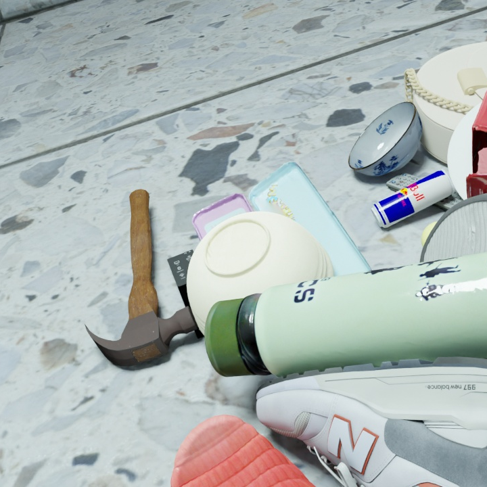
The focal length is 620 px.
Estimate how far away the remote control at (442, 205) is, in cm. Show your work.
Edge pixels: (391, 178), (457, 203)
Real size parallel to the image plane ≈ 8.6 cm
Apparent size = √((457 − 391)² + (203 − 178)²) = 71 px
Depth = focal length × real size ÷ apparent size = 620 × 8.6 ÷ 71 = 75.1 cm
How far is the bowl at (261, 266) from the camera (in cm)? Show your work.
Edge pixels: (190, 307), (323, 247)
Real size parallel to the image plane ≈ 14.2 cm
Apparent size = √((323 − 190)² + (307 − 247)²) = 146 px
Depth = focal length × real size ÷ apparent size = 620 × 14.2 ÷ 146 = 60.3 cm
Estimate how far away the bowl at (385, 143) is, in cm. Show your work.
Edge pixels: (416, 109), (354, 171)
Real size parallel to the image plane ≈ 11.6 cm
Apparent size = √((416 − 354)² + (171 − 109)²) = 88 px
Depth = focal length × real size ÷ apparent size = 620 × 11.6 ÷ 88 = 81.7 cm
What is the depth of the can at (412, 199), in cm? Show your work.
Edge pixels: (375, 218), (450, 180)
Real size parallel to the image plane ≈ 9.8 cm
Apparent size = √((450 − 375)² + (218 − 180)²) = 84 px
Depth = focal length × real size ÷ apparent size = 620 × 9.8 ÷ 84 = 72.3 cm
